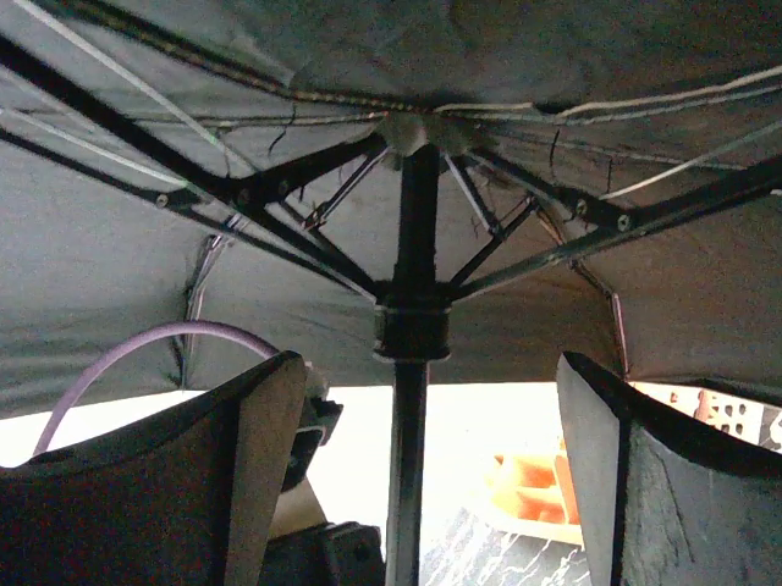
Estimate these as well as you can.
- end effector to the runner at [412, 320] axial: 0.011 m
